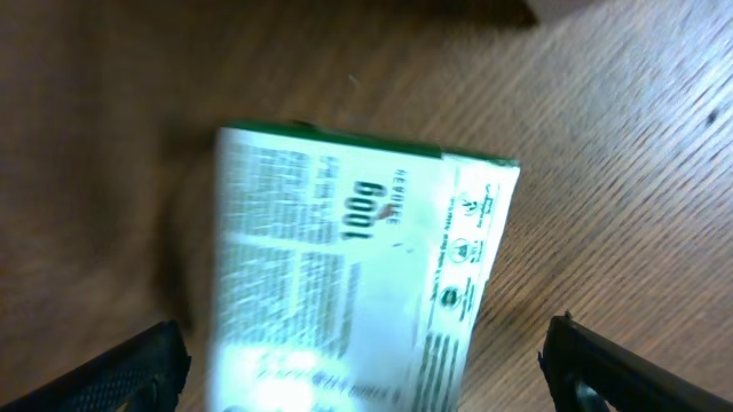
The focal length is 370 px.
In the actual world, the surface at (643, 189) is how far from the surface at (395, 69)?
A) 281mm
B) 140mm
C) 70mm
C)
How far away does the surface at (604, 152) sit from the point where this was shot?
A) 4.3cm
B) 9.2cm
B)
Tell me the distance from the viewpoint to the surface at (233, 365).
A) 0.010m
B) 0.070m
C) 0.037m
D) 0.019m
B)
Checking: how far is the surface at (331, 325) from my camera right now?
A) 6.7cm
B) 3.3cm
A)
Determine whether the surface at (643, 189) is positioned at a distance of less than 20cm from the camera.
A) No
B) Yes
B)
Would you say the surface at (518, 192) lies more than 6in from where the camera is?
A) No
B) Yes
A)
